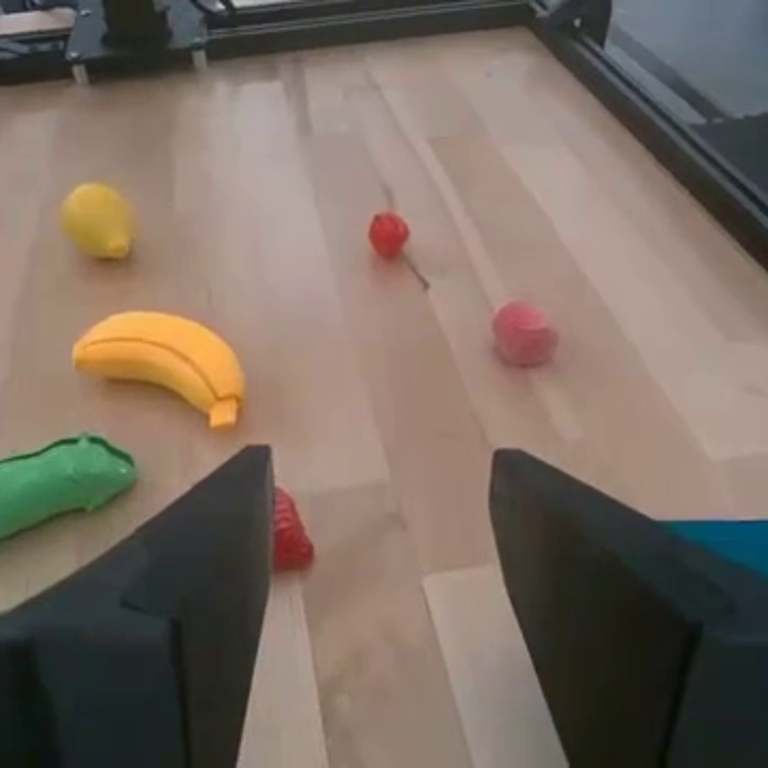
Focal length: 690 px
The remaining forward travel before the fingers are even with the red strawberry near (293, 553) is 14 cm.
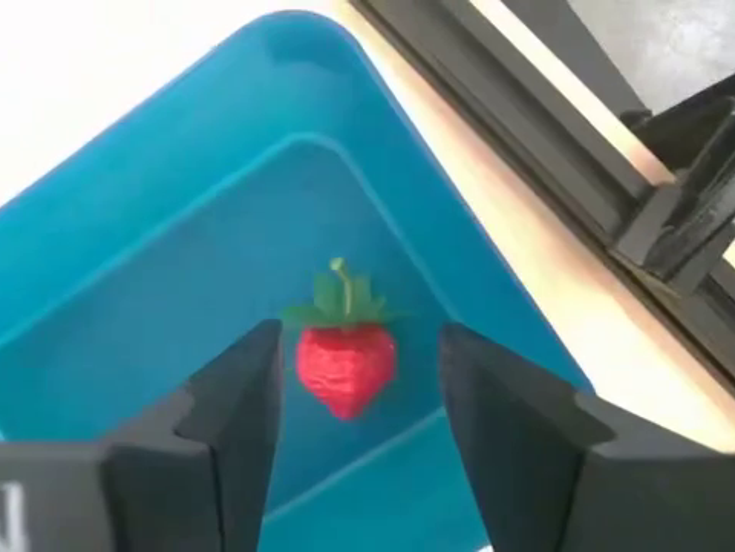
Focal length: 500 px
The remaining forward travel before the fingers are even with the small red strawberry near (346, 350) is 4 cm.
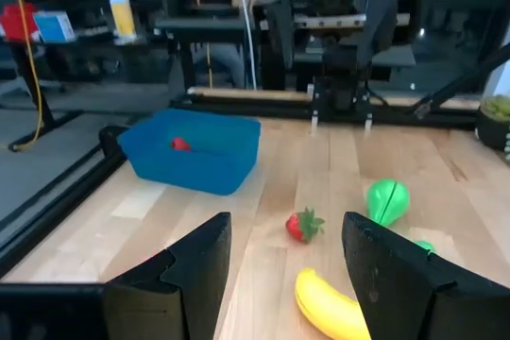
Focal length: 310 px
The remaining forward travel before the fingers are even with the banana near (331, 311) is 10 cm.
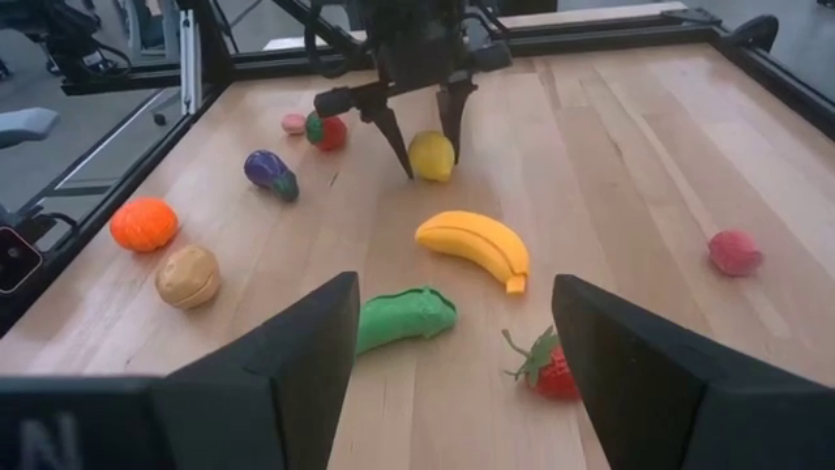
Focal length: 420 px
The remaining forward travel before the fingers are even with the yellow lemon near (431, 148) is 31 cm.
